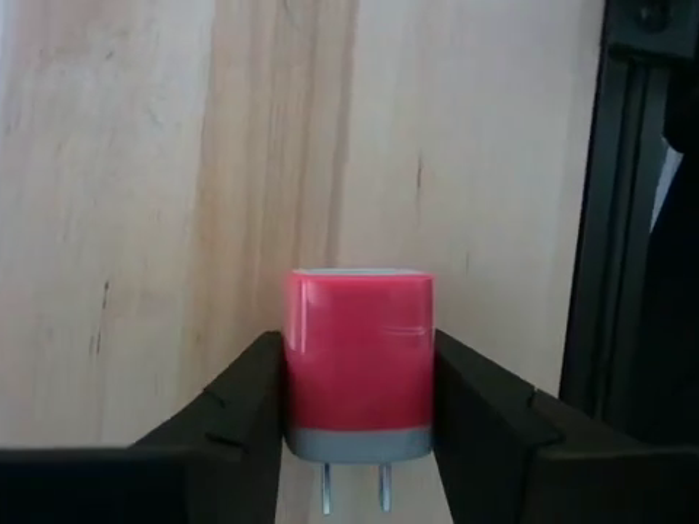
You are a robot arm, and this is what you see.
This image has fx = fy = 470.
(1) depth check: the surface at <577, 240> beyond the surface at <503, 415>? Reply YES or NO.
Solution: YES
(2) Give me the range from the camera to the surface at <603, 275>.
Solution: Around 116 millimeters
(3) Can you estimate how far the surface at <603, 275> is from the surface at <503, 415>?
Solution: Around 64 millimeters
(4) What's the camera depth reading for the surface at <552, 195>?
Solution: Around 114 millimeters
